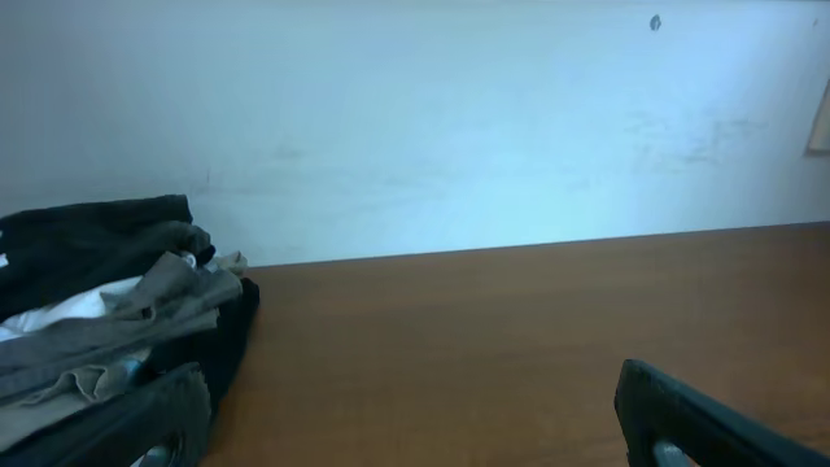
In this image, is the garment seen at <79, 247> less than 8.2 inches from the tips of the fingers?
Answer:
no
